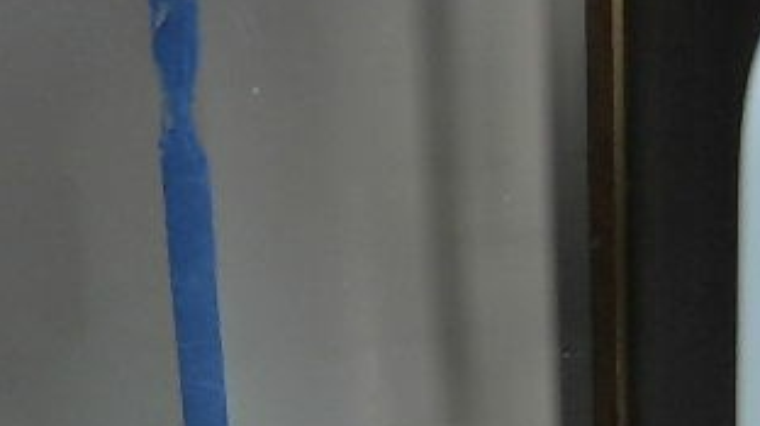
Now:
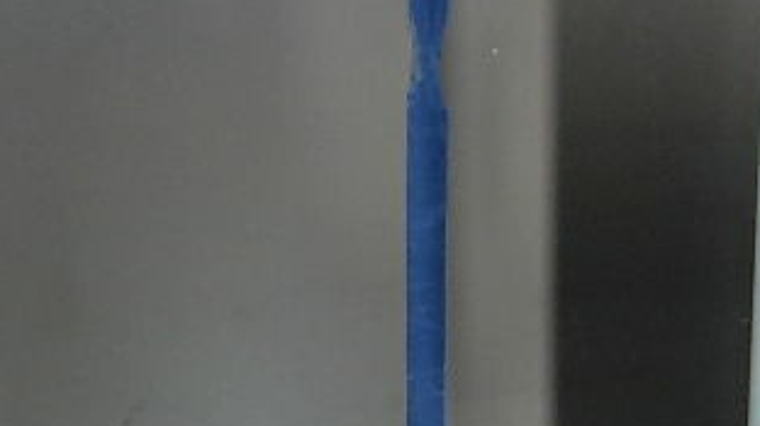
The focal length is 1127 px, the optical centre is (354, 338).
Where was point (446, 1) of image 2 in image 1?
[195, 40]
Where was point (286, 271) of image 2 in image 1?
[36, 339]
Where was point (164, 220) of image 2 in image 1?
out of view
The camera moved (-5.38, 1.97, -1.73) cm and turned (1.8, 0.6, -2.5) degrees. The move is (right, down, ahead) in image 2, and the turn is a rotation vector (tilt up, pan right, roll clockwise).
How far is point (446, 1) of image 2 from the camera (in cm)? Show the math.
Match in image 1: (195, 40)
Lens distortion: small
Without the rotation = (195, 40) rotated by (-1.8, -0.6, 2.5) degrees = (197, 70)
Disparity in x = 197 − 446 = -249 px
Pixels from centre = 197 − 354 = -157 px
Depth = (focal length × move right − pixels from centre × move ahead) ÷ disparity = (1127 × (-5.38) − (-157) × (-1.73)) ÷ (-249) = (-6063.26 − 271.61) ÷ (-249) = -6334.87 ÷ (-249) = 25.4 cm
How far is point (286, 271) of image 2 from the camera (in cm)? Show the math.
Match in image 1: (36, 339)
Lens distortion: small
Without the rotation = (36, 339) rotated by (-1.8, -0.6, 2.5) degrees = (23, 360)
Disparity in x = 23 − 286 = -263 px
Pixels from centre = 23 − 354 = -331 px
Depth = (focal length × move right − pixels from centre × move ahead) ÷ disparity = (1127 × (-5.38) − (-331) × (-1.73)) ÷ (-263) = (-6063.26 − 572.63) ÷ (-263) = -6635.89 ÷ (-263) = 25.2 cm
